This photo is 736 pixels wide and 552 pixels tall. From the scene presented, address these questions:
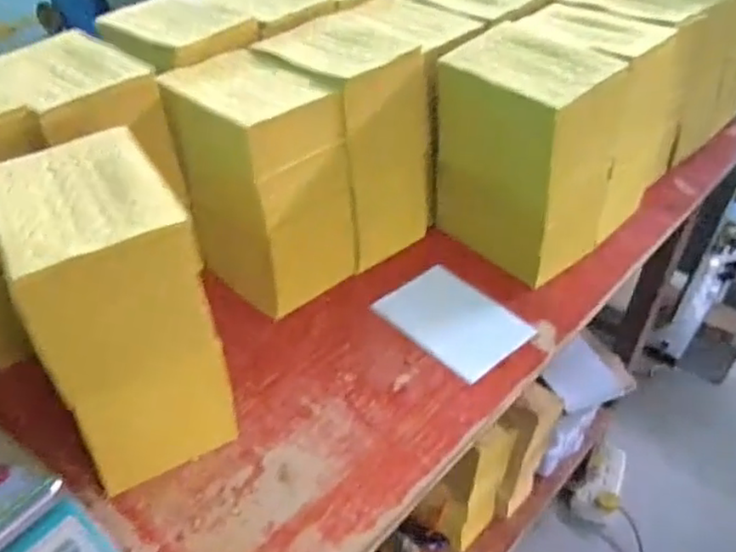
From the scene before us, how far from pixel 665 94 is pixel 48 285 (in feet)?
2.389

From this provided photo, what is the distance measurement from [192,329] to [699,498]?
138.3 cm

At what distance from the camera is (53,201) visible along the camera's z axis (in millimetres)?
483

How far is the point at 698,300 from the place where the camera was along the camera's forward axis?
5.464 ft

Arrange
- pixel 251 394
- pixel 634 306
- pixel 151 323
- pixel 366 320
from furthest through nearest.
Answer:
pixel 634 306 → pixel 366 320 → pixel 251 394 → pixel 151 323

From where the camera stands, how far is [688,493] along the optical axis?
148.6cm

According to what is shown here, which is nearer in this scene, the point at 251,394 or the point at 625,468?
the point at 251,394

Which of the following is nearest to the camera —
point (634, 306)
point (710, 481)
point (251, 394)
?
point (251, 394)

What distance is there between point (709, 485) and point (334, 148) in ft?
4.278

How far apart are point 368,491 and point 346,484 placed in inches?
0.78

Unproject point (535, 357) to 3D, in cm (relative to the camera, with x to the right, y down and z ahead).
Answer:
(17.3, 8.5, 68.0)

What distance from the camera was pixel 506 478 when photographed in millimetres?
1043

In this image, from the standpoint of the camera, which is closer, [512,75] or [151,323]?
[151,323]

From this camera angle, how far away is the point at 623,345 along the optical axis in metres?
1.146

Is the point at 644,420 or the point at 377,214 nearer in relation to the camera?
the point at 377,214

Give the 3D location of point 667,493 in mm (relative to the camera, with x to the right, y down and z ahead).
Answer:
(678, 493, 1491)

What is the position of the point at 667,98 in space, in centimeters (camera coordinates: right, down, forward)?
(37.5, -22.2, 82.5)

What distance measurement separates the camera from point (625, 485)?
59.18 inches

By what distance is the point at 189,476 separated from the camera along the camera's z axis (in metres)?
0.570

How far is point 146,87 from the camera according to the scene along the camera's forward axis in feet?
2.101

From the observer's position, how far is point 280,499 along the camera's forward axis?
55.4cm

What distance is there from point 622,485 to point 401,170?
3.599ft

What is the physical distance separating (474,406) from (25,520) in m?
0.387
